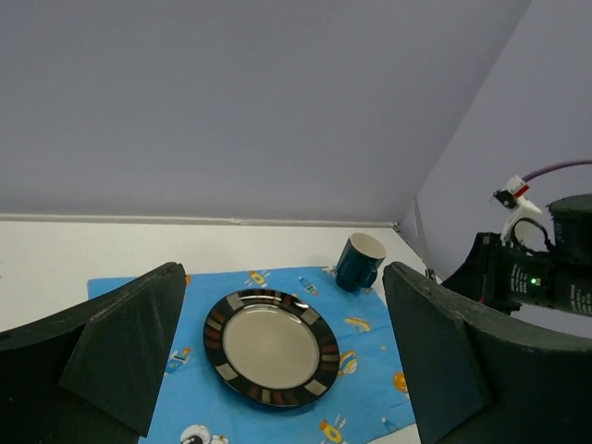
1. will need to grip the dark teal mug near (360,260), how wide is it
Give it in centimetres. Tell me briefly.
The dark teal mug near (360,260) is roughly 8.0 centimetres across.
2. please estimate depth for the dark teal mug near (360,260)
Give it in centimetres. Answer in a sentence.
Seen from the camera, the dark teal mug near (360,260) lies at a depth of 71.6 centimetres.
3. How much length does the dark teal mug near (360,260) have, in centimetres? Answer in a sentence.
The longest side of the dark teal mug near (360,260) is approximately 12.4 centimetres.
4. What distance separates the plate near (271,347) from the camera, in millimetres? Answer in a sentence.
The plate near (271,347) lies at roughly 573 millimetres from the camera.
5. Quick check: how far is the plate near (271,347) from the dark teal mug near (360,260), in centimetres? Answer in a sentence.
The distance from the plate near (271,347) to the dark teal mug near (360,260) is 25.2 centimetres.
